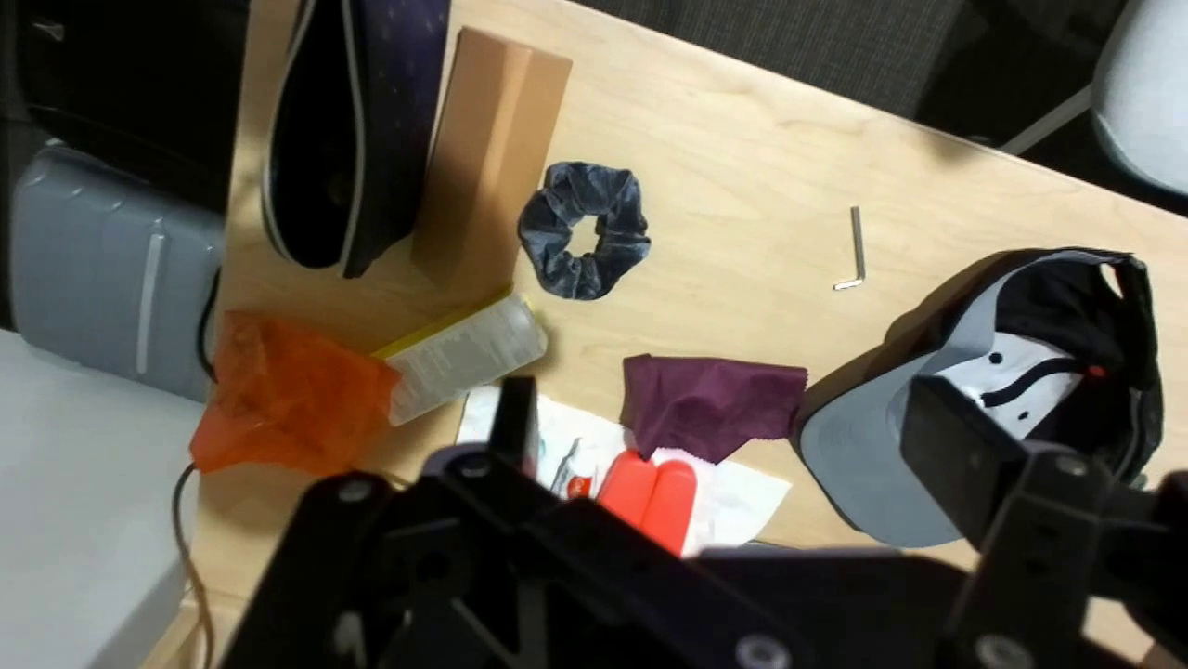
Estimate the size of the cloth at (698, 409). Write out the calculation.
Real span ≈ 13.4 cm
Endpoints: (625, 403), (793, 417)
Span in pixels = √((793 - 625)² + (417 - 403)²) = 169 px
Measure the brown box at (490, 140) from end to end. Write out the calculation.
Real span ≈ 15.3 cm
Endpoints: (450, 289), (516, 44)
Span in pixels = √((516 - 450)² + (289 - 44)²) = 254 px
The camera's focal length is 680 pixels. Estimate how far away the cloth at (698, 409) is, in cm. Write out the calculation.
Depth = focal length · real span / span in pixels = 680 · 13.4 / 169 = 53.9 cm
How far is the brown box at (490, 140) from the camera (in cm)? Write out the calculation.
Depth = focal length · real span / span in pixels = 680 · 15.3 / 254 = 41.0 cm
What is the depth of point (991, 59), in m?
1.135
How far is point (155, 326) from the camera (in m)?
1.088
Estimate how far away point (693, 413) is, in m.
0.515
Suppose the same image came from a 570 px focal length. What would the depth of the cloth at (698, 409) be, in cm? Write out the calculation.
Depth = focal length · real span / span in pixels = 570 · 13.4 / 169 = 45.2 cm
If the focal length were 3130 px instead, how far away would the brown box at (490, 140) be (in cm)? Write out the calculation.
Depth = focal length · real span / span in pixels = 3130 · 15.3 / 254 = 188.5 cm
